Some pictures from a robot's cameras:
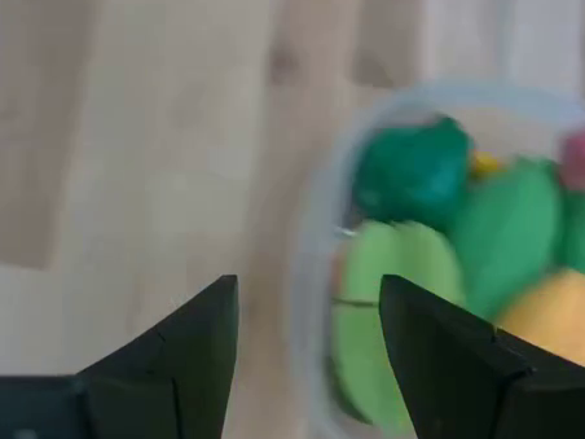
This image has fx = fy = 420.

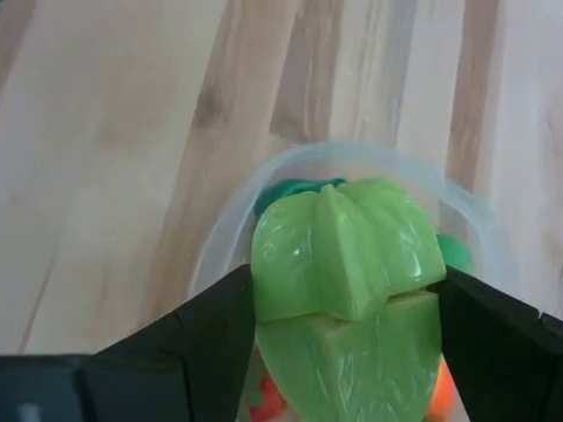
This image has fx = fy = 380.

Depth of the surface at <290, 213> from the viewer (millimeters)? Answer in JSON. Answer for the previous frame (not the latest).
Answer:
{"answer_mm": 210}
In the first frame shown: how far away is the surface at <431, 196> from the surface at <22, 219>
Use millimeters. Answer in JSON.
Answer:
{"answer_mm": 181}
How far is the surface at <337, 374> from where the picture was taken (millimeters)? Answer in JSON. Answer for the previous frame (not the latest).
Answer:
{"answer_mm": 160}
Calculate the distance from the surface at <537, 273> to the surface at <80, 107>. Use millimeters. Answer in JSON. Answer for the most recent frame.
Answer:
{"answer_mm": 329}
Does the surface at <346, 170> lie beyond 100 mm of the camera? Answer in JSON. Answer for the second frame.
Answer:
{"answer": true}
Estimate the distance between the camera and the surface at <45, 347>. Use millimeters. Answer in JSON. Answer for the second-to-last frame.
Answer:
{"answer_mm": 186}
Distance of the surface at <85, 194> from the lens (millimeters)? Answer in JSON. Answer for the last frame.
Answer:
{"answer_mm": 198}
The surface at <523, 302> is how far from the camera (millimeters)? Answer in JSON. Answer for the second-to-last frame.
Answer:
{"answer_mm": 156}
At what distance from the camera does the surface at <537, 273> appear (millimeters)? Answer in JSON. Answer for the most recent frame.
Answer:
{"answer_mm": 282}
